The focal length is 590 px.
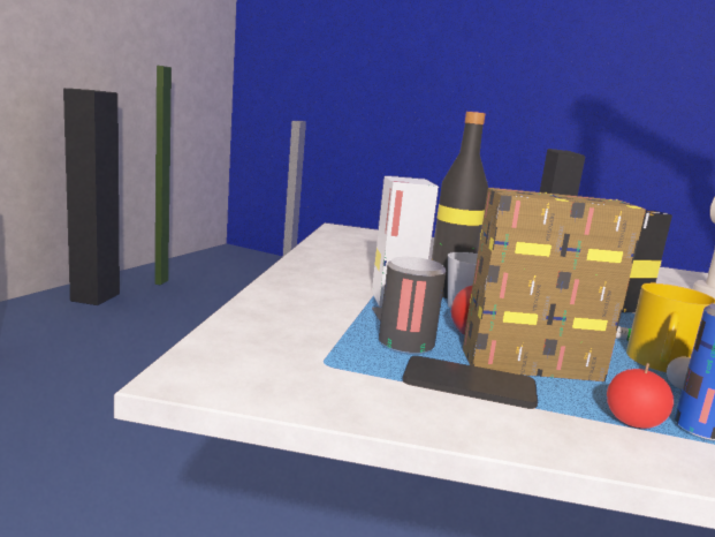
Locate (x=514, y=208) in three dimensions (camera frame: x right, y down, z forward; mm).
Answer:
(175, -67, 661)

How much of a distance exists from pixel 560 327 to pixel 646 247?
0.380m

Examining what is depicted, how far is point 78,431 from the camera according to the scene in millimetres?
2064

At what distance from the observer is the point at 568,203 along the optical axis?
0.661m

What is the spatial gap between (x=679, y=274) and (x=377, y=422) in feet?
3.423

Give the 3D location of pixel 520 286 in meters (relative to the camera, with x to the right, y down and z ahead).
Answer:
(0.189, 0.021, 0.686)

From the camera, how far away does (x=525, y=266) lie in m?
0.680

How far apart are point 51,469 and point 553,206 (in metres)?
1.812

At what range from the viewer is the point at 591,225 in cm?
66.9

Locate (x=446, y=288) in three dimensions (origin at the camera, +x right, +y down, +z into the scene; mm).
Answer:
(147, 33, 981)

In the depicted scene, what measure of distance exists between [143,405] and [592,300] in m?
0.507

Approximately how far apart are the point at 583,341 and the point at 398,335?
8.65 inches

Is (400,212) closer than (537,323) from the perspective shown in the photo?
No

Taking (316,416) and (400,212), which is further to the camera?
(400,212)

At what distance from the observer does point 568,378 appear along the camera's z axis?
2.359ft

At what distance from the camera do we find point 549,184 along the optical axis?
6.687 ft

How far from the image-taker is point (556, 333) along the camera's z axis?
703 mm

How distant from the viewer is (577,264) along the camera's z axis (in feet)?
2.233

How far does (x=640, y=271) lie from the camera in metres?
0.990

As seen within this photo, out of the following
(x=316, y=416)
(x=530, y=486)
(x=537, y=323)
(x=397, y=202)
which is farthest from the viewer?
(x=397, y=202)

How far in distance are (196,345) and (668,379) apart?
589 millimetres

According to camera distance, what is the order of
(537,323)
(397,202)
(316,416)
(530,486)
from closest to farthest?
(530,486)
(316,416)
(537,323)
(397,202)
